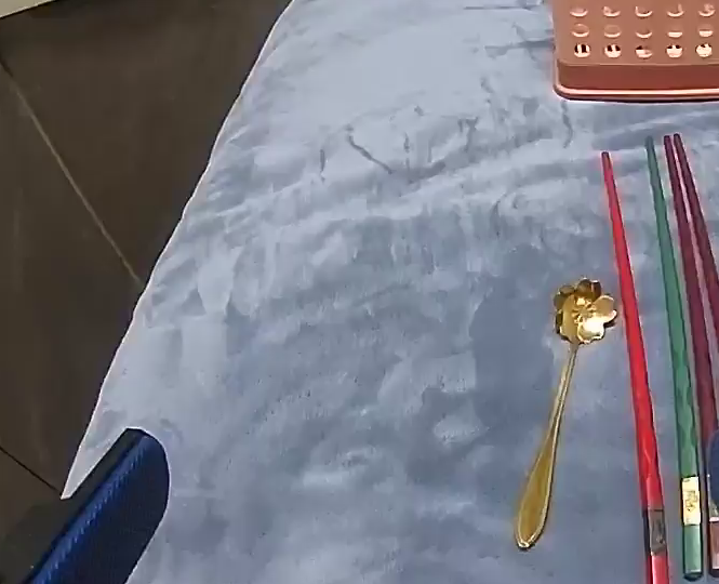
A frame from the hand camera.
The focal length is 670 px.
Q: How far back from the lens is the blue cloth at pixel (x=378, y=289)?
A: 32.3 centimeters, roughly.
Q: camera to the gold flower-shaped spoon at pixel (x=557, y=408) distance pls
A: The gold flower-shaped spoon at pixel (x=557, y=408) sits about 26.3 centimeters away.
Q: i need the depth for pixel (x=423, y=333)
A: Pixel (x=423, y=333) sits about 30.2 centimeters away.
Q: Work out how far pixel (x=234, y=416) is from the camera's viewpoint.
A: Roughly 29.8 centimeters from the viewpoint.
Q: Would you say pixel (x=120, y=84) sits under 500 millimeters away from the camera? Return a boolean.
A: False
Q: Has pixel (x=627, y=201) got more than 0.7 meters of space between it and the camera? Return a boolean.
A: False
